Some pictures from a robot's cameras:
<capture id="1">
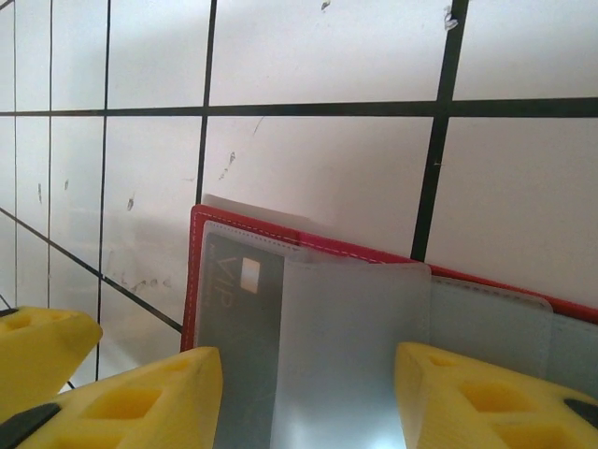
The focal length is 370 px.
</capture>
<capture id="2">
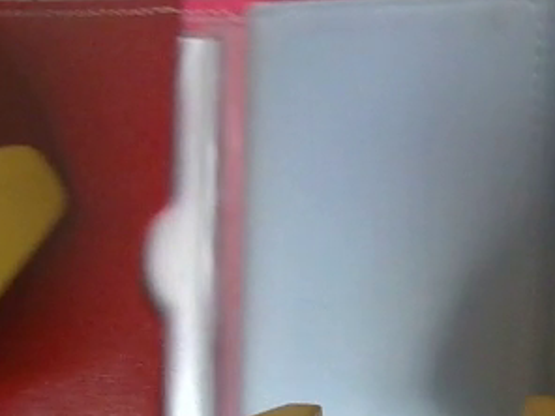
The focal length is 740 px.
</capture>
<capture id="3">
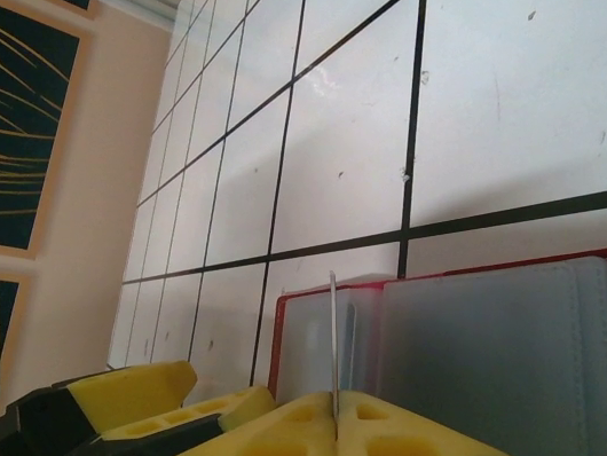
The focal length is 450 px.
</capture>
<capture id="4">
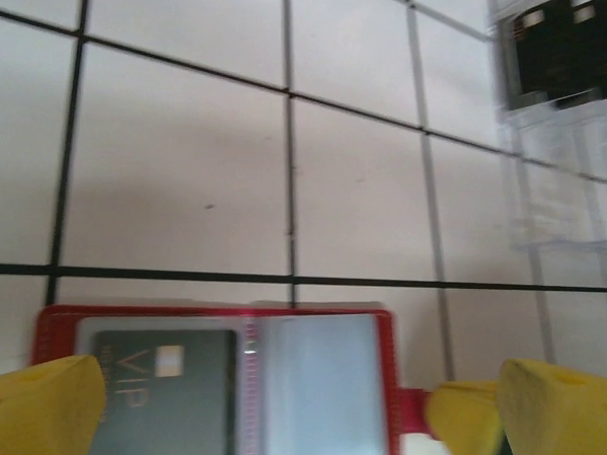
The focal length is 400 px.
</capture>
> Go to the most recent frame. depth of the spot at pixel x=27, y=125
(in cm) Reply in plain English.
The spot at pixel x=27, y=125 is at a depth of 15.0 centimeters.
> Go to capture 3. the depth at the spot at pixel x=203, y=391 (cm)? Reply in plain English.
The photo places the spot at pixel x=203, y=391 at a depth of 27.1 centimeters.
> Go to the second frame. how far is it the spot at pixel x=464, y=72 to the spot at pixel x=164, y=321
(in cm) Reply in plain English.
The straight-line distance between the spot at pixel x=464, y=72 and the spot at pixel x=164, y=321 is 8.0 centimeters.
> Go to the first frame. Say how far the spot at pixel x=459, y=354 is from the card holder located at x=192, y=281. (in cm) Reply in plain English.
The straight-line distance between the spot at pixel x=459, y=354 and the card holder located at x=192, y=281 is 11.2 centimeters.
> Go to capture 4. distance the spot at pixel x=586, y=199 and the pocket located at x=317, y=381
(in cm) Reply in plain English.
The distance from the spot at pixel x=586, y=199 to the pocket located at x=317, y=381 is 30.6 centimeters.
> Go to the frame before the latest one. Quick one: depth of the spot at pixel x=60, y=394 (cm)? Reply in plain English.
The distance from the camera to the spot at pixel x=60, y=394 is 22.4 centimeters.
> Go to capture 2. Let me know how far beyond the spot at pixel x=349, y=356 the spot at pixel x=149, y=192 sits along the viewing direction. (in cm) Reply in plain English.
Seen from the camera, the spot at pixel x=149, y=192 lies further off than the spot at pixel x=349, y=356 by about 3.2 centimeters.
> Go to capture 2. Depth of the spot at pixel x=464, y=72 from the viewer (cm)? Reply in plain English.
The spot at pixel x=464, y=72 lies at roughly 9.8 centimeters from the camera.
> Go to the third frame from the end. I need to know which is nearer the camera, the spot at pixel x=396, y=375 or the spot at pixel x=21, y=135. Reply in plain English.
For the spot at pixel x=396, y=375 versus the spot at pixel x=21, y=135, closer to the camera is the spot at pixel x=396, y=375.
